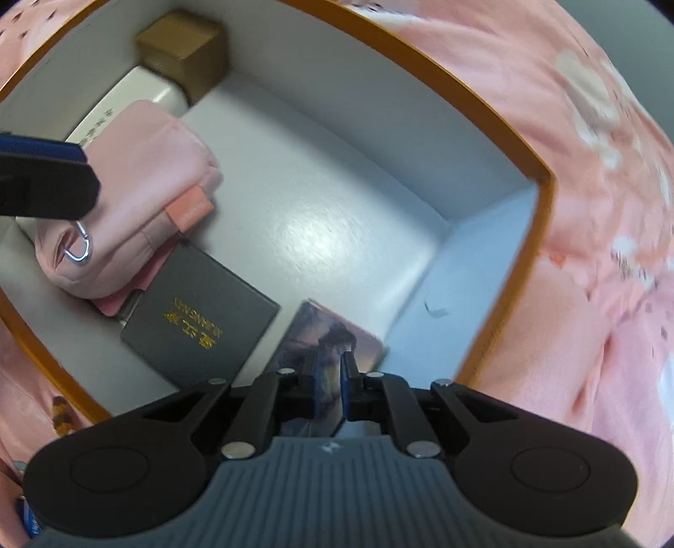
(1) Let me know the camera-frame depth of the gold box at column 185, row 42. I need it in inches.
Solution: Close to 6.1 in.
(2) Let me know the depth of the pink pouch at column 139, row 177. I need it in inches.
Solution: Close to 5.6 in.
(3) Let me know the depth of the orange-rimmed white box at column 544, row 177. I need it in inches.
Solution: Close to 5.4 in.
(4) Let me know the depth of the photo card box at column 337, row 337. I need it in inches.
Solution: Close to 7.6 in.
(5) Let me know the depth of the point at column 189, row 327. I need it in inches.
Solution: Close to 6.5 in.
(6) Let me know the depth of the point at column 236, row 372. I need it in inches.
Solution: Close to 6.7 in.
